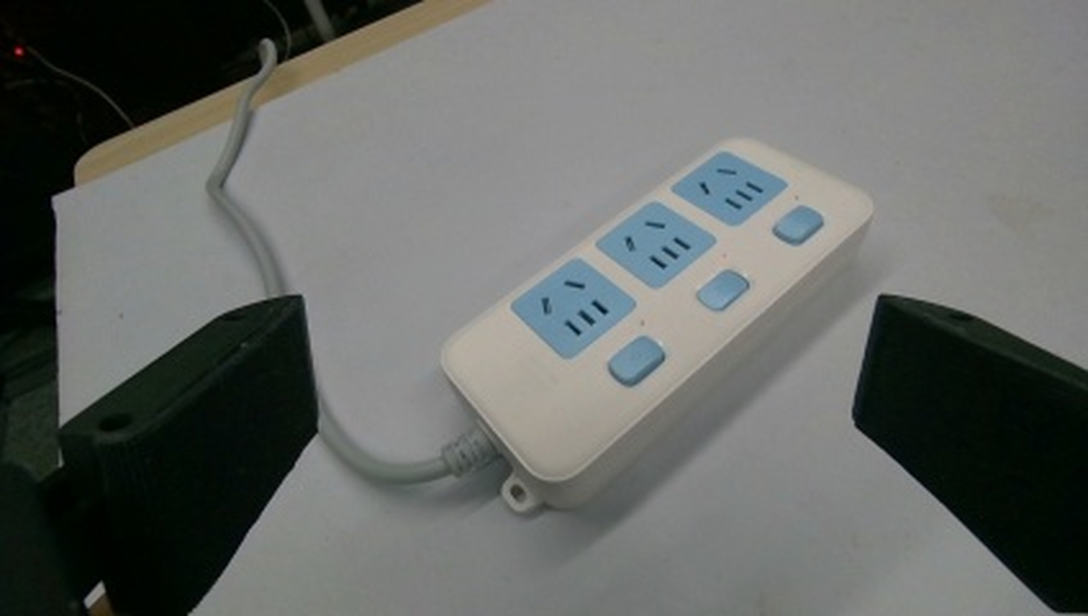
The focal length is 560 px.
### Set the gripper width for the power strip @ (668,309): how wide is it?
7.3 centimeters

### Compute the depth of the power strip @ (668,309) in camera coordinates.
19.4 centimeters

